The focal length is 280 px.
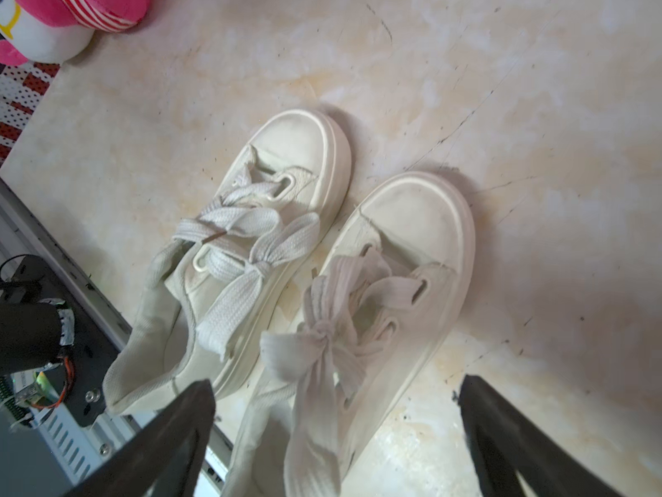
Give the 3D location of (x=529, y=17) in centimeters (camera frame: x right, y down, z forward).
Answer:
(16.4, -17.8, 22.7)

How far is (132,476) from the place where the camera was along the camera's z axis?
0.063 m

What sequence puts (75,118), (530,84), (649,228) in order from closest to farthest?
(649,228) → (530,84) → (75,118)

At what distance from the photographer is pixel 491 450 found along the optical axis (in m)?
0.082

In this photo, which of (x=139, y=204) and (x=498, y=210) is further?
(x=139, y=204)

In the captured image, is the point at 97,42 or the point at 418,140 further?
the point at 97,42

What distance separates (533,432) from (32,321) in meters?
0.397

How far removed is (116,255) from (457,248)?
1.141 feet

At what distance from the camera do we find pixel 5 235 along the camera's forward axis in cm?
36.2

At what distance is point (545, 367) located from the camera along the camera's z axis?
0.194m

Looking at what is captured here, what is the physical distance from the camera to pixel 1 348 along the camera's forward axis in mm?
250

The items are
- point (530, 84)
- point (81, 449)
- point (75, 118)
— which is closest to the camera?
point (530, 84)

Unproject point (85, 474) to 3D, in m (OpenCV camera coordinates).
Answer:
(-0.239, 0.204, 0.279)

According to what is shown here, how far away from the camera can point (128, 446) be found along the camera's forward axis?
0.226 ft

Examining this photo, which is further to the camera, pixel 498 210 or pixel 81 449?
pixel 81 449

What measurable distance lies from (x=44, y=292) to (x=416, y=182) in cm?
41.5

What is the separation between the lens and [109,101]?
35.2cm

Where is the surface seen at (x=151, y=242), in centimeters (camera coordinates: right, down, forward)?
(-19.2, -0.6, 30.3)

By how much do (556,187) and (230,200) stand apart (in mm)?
239

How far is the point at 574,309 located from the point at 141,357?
0.992 ft

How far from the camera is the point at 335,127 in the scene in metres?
0.230

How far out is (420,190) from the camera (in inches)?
7.90

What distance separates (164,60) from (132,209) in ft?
0.564
